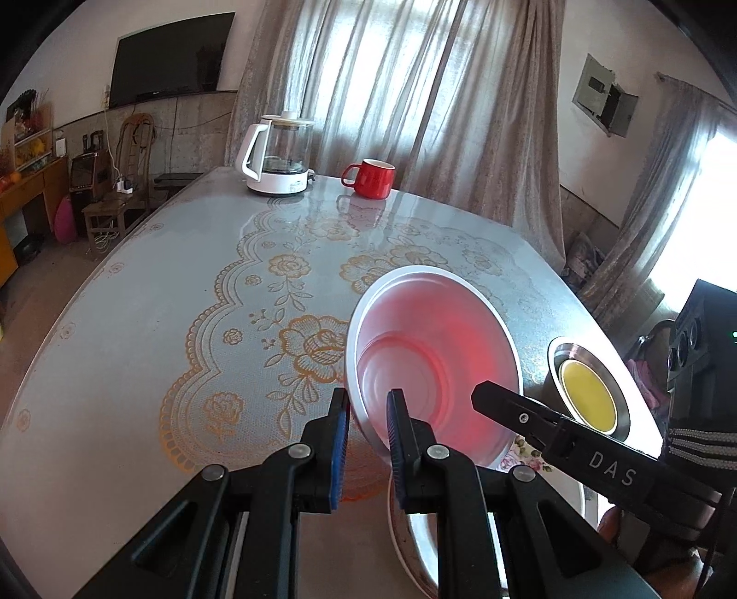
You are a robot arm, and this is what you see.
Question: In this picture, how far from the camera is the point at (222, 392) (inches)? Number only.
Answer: 8.0

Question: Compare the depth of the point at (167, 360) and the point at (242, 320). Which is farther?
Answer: point at (242, 320)

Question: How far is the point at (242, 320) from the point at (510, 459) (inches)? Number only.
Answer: 11.0

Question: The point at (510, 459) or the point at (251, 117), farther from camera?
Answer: point at (251, 117)

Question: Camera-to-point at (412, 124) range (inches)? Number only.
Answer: 55.3

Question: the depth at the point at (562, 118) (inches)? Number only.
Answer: 53.6

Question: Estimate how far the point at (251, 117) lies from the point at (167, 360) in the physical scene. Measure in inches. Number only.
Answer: 68.3

